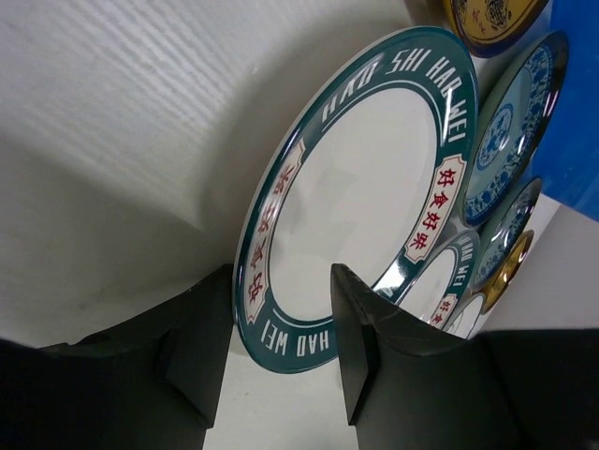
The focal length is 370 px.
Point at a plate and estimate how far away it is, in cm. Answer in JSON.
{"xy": [360, 183], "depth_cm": 18.9}
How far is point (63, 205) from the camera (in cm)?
9.6
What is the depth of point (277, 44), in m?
0.119
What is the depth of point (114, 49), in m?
0.088
